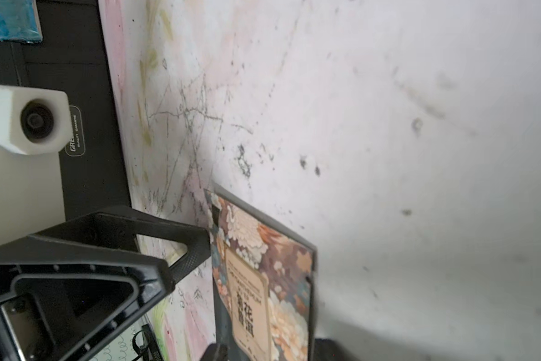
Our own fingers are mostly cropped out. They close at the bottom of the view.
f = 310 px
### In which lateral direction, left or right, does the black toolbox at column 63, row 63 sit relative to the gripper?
From what I can see, left.

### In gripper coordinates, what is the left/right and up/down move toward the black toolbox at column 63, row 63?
It's 25.5 centimetres left and 4.4 centimetres up in the gripper's frame.

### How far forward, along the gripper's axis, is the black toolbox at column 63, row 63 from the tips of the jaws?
Estimated 33.5 centimetres.

